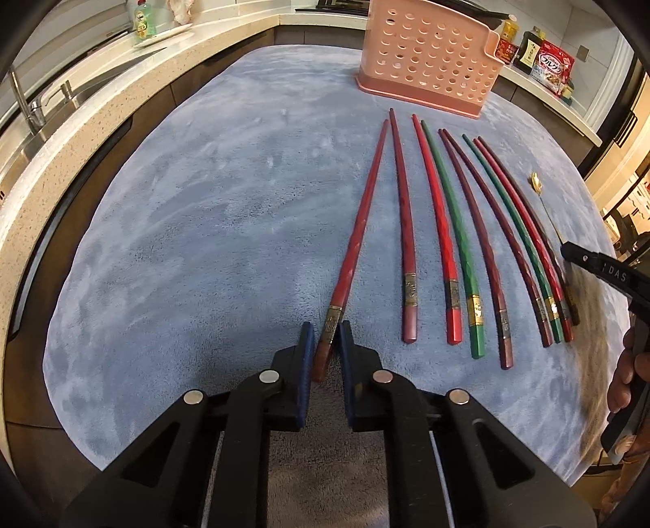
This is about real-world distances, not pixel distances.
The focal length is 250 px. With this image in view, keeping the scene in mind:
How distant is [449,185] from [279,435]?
0.697 feet

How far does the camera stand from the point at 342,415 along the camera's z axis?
108 millimetres

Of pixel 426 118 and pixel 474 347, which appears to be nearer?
pixel 474 347

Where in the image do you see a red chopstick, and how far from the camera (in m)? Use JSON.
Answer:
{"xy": [358, 240], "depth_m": 0.153}

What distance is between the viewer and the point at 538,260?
6.47 inches

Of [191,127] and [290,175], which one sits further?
[191,127]

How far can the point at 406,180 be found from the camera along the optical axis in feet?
0.60

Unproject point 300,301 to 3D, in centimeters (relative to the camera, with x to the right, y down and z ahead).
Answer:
(-1.4, 2.1, 13.3)

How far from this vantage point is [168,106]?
275 millimetres

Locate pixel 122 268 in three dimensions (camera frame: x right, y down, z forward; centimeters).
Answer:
(-13.9, 0.3, 13.0)

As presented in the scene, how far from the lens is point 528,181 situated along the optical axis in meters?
0.22

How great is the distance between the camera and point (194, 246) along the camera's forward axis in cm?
14.2

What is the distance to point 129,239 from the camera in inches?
5.52

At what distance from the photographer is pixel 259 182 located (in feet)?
0.56

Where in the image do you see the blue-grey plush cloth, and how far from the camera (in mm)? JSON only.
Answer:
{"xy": [202, 243], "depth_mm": 144}

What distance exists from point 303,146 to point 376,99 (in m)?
0.14

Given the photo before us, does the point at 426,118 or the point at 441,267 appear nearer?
the point at 441,267

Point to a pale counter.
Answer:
(73, 121)

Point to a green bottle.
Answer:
(143, 20)

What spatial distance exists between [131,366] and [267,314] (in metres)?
0.09

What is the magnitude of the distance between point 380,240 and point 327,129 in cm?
12.5
